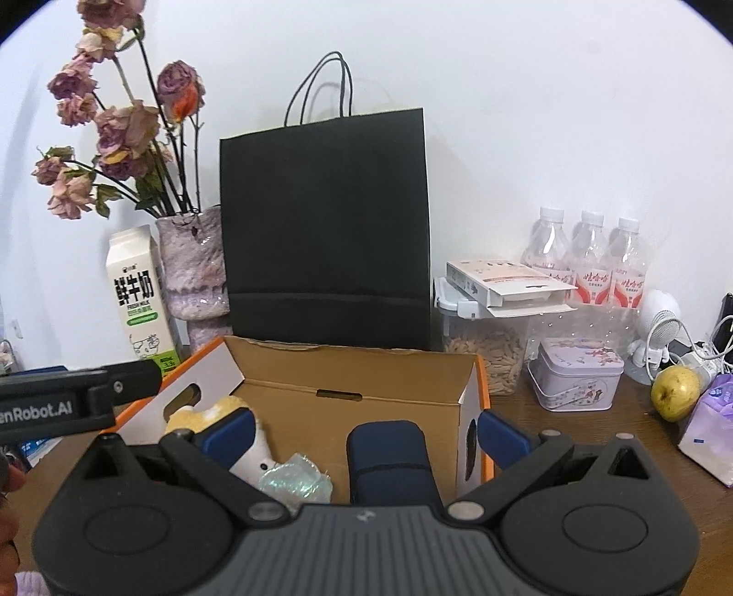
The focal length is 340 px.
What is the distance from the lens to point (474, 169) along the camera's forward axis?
396 mm

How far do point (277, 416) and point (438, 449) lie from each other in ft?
0.618

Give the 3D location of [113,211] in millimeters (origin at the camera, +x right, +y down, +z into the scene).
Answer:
(-528, -247, 530)

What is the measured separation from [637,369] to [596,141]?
33.3 cm

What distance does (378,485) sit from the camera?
247mm

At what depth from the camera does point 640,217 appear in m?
0.355

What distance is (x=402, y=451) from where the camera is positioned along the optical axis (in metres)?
0.281

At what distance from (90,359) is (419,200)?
0.971 meters

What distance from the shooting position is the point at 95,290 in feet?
2.053

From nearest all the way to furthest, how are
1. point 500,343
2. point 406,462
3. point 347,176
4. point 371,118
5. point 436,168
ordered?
point 406,462, point 371,118, point 347,176, point 500,343, point 436,168

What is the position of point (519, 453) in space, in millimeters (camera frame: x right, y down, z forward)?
(47, 38, 94)

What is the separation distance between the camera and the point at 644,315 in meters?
0.363

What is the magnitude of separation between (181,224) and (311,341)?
22.5 centimetres

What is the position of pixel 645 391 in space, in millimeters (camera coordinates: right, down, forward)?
(392, 86, 357)

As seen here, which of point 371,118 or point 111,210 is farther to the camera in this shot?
point 111,210

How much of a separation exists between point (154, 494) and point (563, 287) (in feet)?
1.176

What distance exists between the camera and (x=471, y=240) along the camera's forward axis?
43.6cm

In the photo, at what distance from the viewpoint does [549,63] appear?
302 mm

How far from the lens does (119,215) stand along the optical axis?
1.743ft

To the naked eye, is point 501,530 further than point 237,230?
No

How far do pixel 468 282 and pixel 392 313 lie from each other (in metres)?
0.091

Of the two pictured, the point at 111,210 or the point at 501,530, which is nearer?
the point at 501,530

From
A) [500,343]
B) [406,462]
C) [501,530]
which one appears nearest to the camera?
[501,530]
